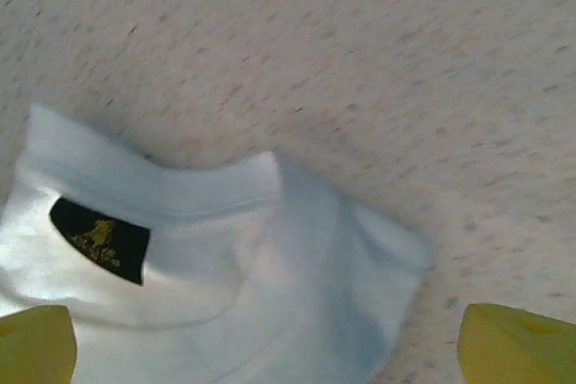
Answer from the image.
Q1. Quick sanity check: is the collar @ [234, 307] closer than 0.2m to the end effector tips? True or false?
A1. true

